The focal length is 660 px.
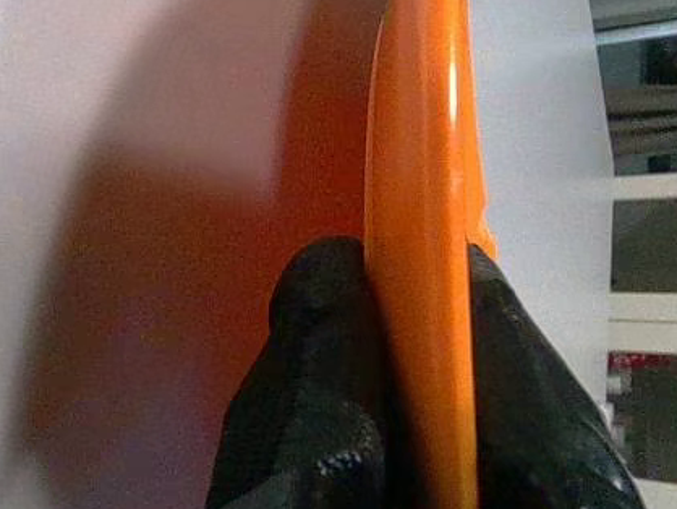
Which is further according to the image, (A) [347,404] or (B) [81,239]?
(B) [81,239]

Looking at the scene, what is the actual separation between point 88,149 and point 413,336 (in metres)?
0.07

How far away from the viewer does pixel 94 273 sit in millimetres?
105

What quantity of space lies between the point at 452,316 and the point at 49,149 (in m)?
0.07

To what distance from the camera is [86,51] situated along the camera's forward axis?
0.11 m

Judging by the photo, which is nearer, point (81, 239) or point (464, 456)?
point (464, 456)

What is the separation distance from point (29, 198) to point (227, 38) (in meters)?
0.06

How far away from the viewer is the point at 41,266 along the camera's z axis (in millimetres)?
98

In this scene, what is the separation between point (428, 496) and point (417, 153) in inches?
1.29

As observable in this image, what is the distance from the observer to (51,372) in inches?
3.86

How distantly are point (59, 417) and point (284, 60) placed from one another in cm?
9.5

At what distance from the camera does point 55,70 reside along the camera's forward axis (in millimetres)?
101

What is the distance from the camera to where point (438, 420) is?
62 mm

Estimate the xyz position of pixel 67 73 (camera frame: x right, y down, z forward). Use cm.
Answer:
(-4.3, -2.9, 10.3)

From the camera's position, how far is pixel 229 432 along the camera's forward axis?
63mm

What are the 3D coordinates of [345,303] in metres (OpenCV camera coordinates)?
(0.001, 0.005, 0.071)

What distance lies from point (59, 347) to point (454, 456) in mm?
65

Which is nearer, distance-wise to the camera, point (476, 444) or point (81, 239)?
point (476, 444)

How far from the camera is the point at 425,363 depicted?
0.208 ft

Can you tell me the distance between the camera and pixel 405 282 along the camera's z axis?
0.223 feet

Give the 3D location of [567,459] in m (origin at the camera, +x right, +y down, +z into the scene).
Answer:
(0.019, 0.017, 0.057)
